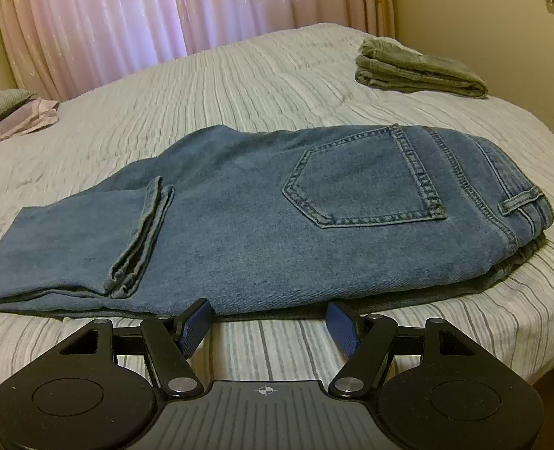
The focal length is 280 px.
Of the bed at (266, 86) and the half-folded jeans at (266, 214), the camera is farther from the bed.
The distance of the half-folded jeans at (266, 214) from the bed at (266, 86) is about 16.5 in.
The point at (425, 22) has a depth from the camera of 47.0 in.
Between the point at (243, 119) and the point at (32, 248), the greater distance from the camera belongs to the point at (243, 119).
In this image, the depth of the point at (418, 137) is roughly 9.0 in.
The distance from the camera to the point at (153, 359) is 2.5 in.
